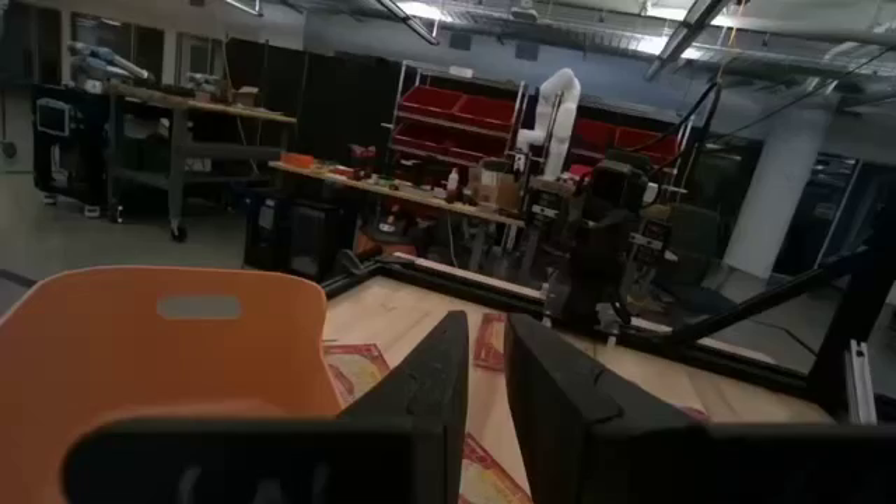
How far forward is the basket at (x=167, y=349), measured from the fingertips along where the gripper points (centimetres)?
20.5cm
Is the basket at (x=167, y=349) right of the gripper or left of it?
Left
